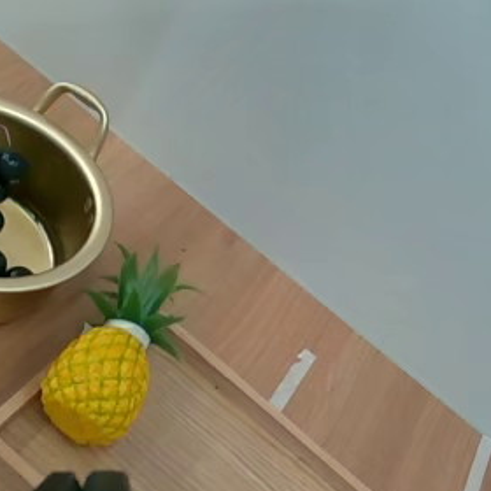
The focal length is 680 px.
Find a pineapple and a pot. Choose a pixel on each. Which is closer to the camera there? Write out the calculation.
Pineapple: at (95, 386), depth: about 37.0 cm
Pot: at (56, 232), depth: about 49.2 cm
Comparison: 37.0 < 49.2
Answer: pineapple
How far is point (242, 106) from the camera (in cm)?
52.4
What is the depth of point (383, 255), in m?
0.529
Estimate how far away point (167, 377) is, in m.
0.464
